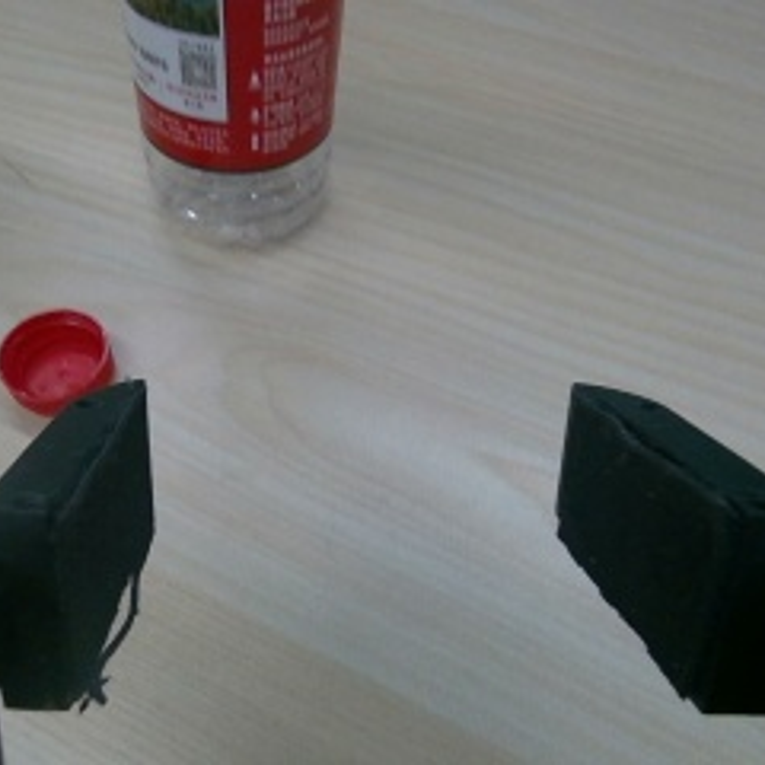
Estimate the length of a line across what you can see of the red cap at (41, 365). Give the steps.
True size ≈ 3.2 cm
Opposite edges: (7, 385), (104, 330)
Size in pixels = √((104 − 7)² + (385 − 330)²) = 112 px
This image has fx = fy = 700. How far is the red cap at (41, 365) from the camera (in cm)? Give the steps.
Depth = focal length × true size / size in pixels = 700 × 3.2 / 112 = 20.0 cm
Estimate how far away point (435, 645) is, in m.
0.168
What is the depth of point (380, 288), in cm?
23.1
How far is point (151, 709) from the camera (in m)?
0.160
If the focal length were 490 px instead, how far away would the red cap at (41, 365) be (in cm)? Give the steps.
Depth = focal length × true size / size in pixels = 490 × 3.2 / 112 = 14.0 cm
